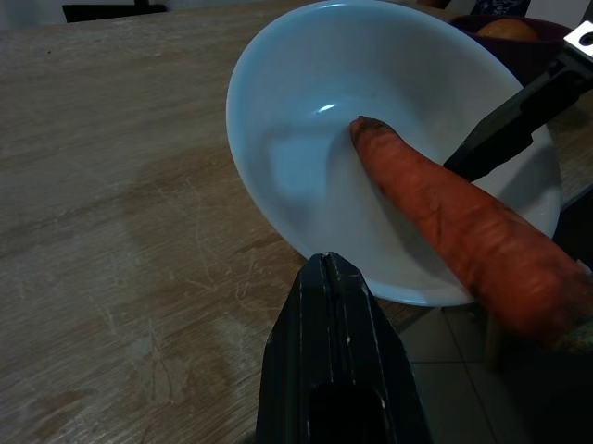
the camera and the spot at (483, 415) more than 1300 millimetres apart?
No
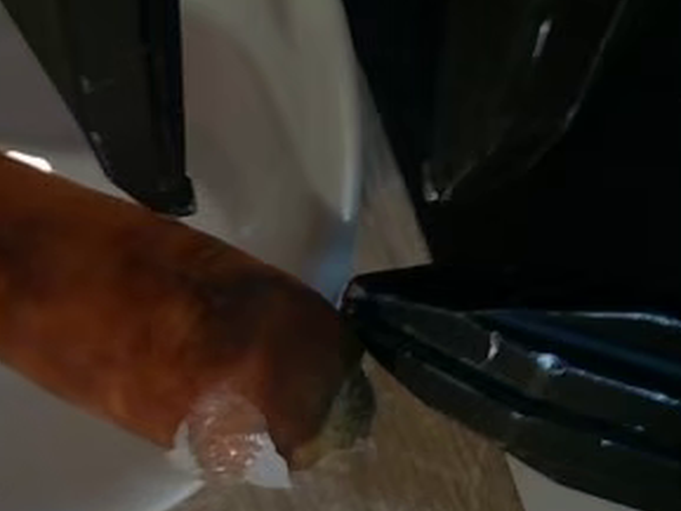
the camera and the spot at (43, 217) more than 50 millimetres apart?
Yes
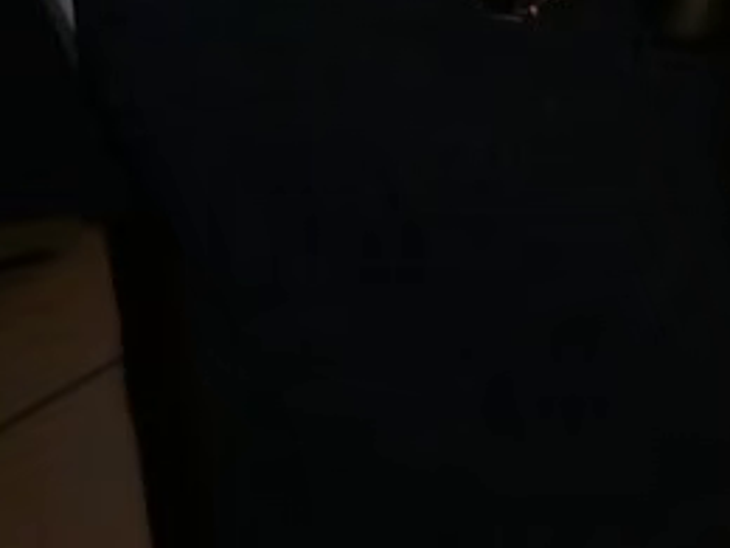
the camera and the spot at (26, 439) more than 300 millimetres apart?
Yes
